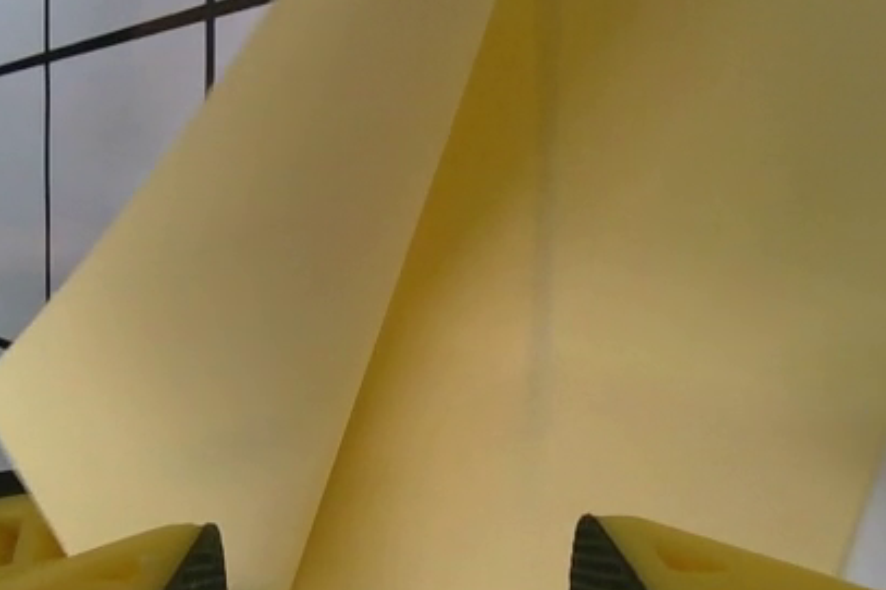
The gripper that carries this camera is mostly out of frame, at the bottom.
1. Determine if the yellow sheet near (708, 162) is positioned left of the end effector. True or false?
False.
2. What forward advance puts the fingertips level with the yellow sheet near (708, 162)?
Roughly 0.042 metres ahead of the tips.
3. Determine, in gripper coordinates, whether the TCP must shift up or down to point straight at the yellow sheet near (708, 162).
Go up.
